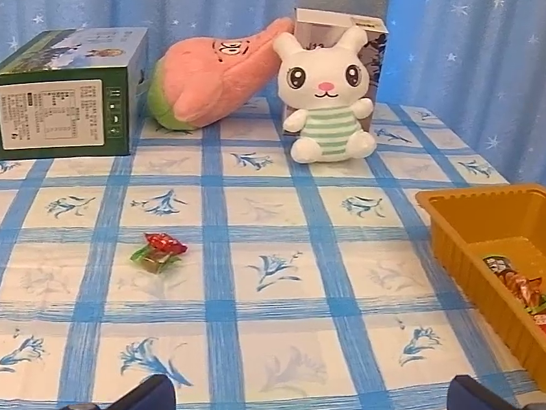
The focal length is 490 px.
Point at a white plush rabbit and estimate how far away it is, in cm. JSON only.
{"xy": [323, 83], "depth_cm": 60.4}
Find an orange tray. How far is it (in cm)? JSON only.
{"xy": [521, 224], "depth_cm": 59.4}
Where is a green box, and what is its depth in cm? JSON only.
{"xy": [67, 95], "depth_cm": 54.4}
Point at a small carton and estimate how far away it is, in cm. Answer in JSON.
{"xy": [316, 27], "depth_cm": 62.9}
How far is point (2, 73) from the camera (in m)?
0.50
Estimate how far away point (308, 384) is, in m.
0.38
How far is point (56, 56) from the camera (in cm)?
56.3
